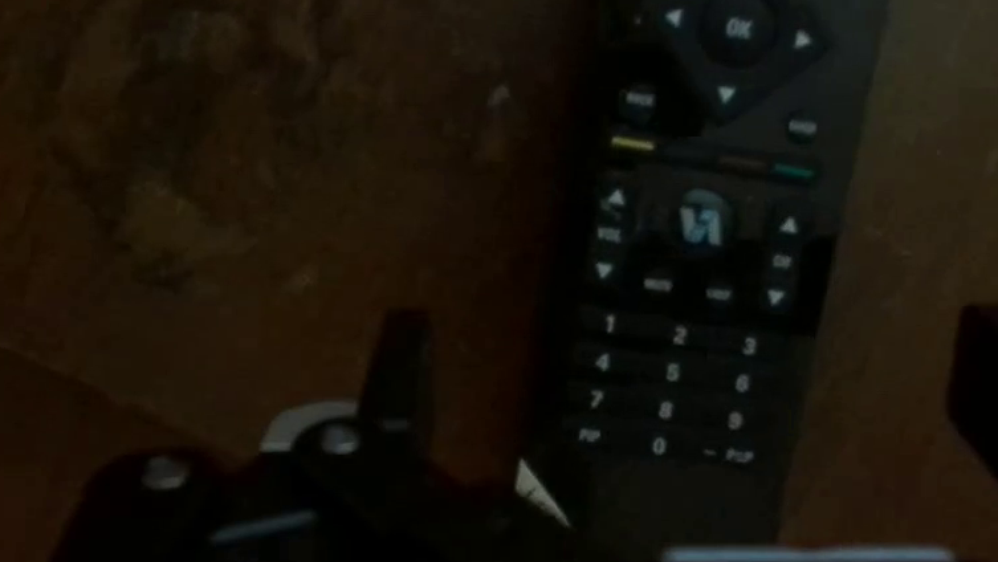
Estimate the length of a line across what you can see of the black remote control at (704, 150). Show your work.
Actual size ≈ 5.1 cm
Endpoints: (587, 128), (849, 179)
Apparent size = √((849 - 587)² + (179 - 128)²) = 267 px
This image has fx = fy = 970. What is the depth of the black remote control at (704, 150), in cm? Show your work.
Depth = focal length × actual size / apparent size = 970 × 5.1 / 267 = 18.5 cm
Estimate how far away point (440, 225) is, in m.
0.21
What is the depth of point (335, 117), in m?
0.21
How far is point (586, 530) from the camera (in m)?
0.19
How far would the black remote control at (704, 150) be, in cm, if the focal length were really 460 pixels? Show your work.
Depth = focal length × actual size / apparent size = 460 × 5.1 / 267 = 8.8 cm
